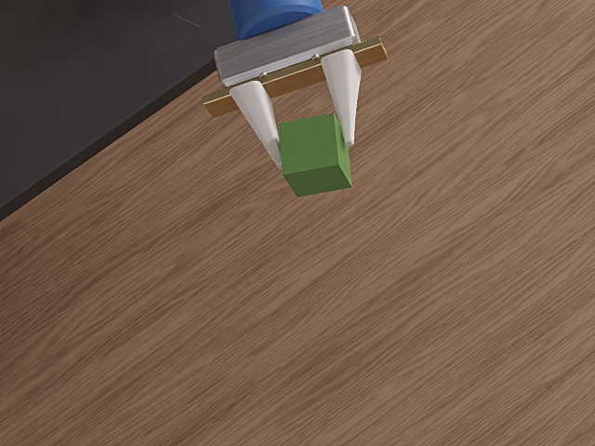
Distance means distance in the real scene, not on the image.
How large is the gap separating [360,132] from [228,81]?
115.0 cm

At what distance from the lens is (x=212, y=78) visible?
217.5 centimetres

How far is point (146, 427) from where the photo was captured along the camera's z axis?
6.711 feet

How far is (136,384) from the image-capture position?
206.1 cm

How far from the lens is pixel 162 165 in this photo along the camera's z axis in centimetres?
214.1

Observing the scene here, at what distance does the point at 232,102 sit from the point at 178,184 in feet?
3.68

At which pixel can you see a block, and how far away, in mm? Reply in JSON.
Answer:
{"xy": [314, 155], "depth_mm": 971}

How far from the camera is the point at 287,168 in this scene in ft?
3.19

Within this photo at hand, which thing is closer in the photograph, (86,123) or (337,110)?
(337,110)

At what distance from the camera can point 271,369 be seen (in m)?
2.07

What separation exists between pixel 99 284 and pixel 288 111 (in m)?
0.34

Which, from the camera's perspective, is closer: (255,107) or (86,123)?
(255,107)

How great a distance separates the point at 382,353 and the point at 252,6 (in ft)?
3.64

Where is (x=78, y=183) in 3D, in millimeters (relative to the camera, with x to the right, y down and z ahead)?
(-283, -51, 2134)

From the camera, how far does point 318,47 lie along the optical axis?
3.286 feet

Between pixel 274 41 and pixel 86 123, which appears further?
pixel 86 123

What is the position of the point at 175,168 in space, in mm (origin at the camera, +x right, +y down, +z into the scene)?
(-158, -70, 2140)

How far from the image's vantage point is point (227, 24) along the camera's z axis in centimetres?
129.4
